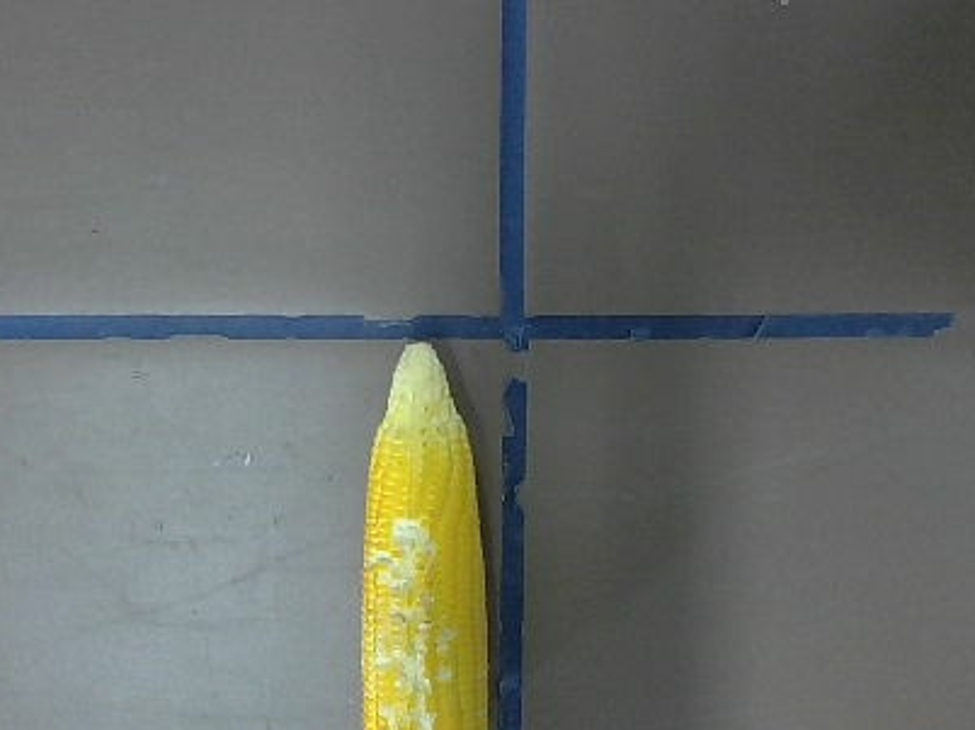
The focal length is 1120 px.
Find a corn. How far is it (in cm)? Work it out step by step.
Pixel: (420, 626)
Endpoints: (365, 572), (483, 572)
Span in pixels = 483 - 365 = 118 px
Physical span ≈ 4.9 cm
Distance = focal length × physical span / span in pixels = 1120 × 4.9 / 118 = 46.5 cm
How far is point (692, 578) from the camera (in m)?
0.487
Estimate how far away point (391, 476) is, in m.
0.450
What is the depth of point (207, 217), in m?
0.464
